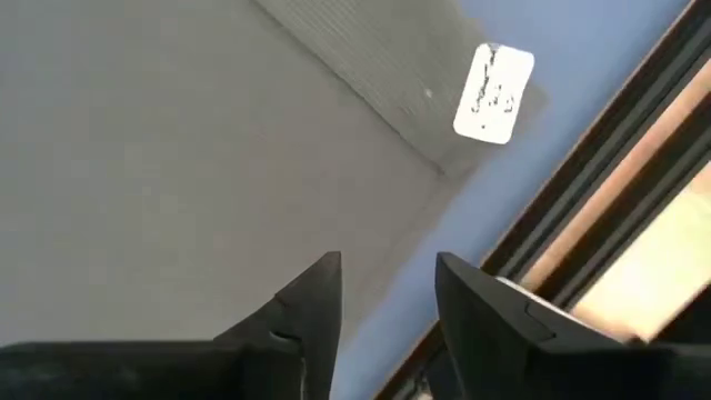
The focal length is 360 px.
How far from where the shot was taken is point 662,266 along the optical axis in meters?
0.275

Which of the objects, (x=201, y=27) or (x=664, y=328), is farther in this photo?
(x=664, y=328)

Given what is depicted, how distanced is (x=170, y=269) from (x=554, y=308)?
11.01 inches

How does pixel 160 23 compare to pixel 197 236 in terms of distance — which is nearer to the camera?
pixel 160 23

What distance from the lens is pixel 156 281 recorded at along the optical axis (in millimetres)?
255

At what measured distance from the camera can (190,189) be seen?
23.6 cm

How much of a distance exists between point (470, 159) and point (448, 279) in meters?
0.169

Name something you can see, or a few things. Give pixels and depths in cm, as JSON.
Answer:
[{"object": "white tag", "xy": [494, 93], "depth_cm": 23.0}]

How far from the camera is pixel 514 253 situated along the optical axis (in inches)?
10.25

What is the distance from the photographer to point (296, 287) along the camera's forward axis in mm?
78

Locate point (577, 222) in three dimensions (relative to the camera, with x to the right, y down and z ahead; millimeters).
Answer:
(155, 15, 250)

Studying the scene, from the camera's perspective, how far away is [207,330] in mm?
273

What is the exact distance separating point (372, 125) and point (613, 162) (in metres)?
0.164

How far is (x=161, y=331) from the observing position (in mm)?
270

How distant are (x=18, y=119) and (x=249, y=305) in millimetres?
183

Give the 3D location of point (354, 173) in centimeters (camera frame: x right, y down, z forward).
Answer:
(0.0, -1.8, 24.1)

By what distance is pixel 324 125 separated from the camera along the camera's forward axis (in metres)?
0.229
